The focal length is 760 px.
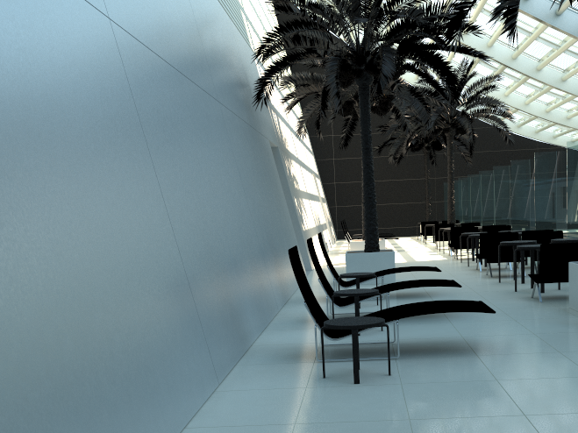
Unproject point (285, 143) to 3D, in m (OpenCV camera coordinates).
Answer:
(-0.09, -2.10, 22.93)

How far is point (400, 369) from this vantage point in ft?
23.0

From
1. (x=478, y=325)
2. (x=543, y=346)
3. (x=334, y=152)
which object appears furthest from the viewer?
(x=334, y=152)

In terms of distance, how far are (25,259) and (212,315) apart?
143 inches

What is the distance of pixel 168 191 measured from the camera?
7099 millimetres

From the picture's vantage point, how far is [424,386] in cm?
629

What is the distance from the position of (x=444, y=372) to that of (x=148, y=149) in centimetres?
328

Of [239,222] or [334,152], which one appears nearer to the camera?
[239,222]

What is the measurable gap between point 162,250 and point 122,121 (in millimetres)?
1054

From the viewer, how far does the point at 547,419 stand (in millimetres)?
5076

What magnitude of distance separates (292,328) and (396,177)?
102 ft

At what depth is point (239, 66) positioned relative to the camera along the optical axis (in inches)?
641

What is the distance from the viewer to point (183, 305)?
6.42 metres

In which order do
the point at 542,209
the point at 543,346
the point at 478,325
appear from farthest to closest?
1. the point at 542,209
2. the point at 478,325
3. the point at 543,346

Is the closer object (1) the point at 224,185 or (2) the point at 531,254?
(1) the point at 224,185

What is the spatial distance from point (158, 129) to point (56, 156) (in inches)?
111

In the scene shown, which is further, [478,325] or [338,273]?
[338,273]

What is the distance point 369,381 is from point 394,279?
29.3 feet

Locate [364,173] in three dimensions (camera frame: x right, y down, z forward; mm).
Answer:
(1568, -865, 16025)

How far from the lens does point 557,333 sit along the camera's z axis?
847 cm

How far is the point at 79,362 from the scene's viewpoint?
4.04 metres

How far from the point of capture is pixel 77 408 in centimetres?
384

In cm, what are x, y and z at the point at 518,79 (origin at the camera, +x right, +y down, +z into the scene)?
(902, -534, 3043)
